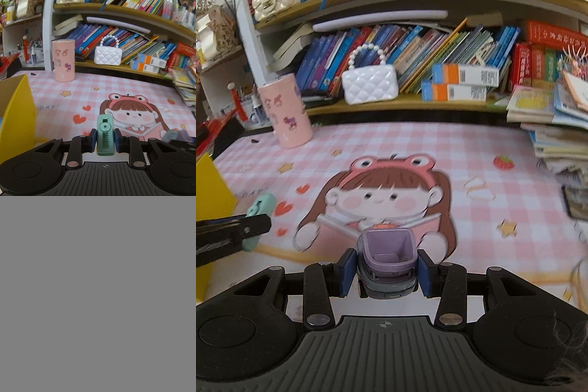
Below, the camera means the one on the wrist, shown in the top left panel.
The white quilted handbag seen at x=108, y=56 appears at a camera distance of 0.49m.
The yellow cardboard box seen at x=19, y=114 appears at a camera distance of 0.16m.
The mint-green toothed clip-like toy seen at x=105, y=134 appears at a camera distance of 0.13m.
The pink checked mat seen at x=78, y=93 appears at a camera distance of 0.38m.
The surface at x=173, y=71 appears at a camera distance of 0.46m.
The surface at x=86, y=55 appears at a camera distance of 0.54m.
